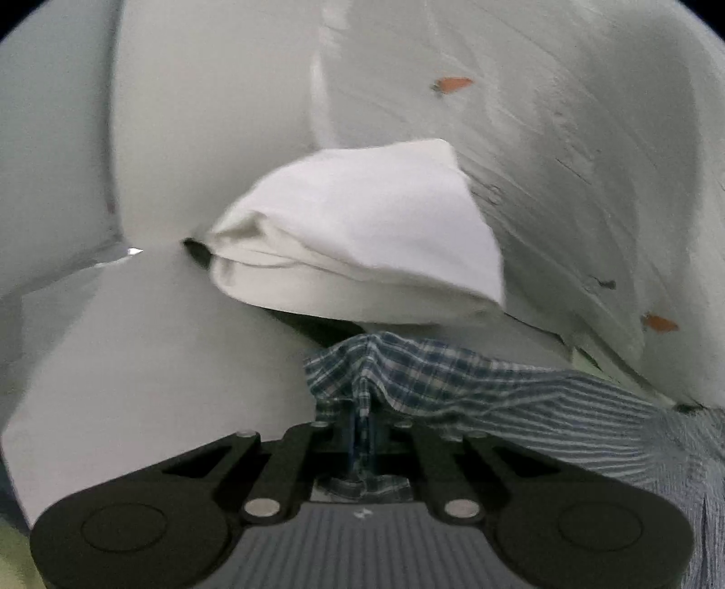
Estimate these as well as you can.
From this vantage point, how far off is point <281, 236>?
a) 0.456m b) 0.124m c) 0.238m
c) 0.238m
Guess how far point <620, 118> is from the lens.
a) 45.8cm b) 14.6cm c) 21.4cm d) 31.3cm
d) 31.3cm
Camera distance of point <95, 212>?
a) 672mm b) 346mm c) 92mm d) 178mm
b) 346mm
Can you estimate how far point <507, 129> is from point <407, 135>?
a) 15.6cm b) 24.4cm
a) 15.6cm
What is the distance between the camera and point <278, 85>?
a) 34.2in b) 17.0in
b) 17.0in
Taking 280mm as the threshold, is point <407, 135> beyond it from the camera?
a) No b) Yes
b) Yes
